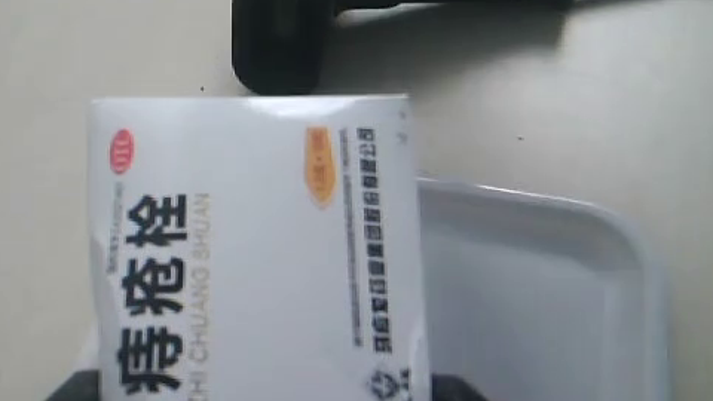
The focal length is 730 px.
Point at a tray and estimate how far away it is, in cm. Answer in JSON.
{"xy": [547, 312], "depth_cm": 27.1}
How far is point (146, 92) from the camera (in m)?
0.356
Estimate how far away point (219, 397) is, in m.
0.100
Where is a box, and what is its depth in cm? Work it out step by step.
Pixel: (257, 235)
Opposite edges: (102, 362), (429, 357)
Apparent span = √((429 - 102)² + (362 - 357)²) = 327 px
Real span ≈ 4.7 cm
Distance = focal length · real span / apparent span = 730 · 4.7 / 327 = 10.5 cm
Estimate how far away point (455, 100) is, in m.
0.335
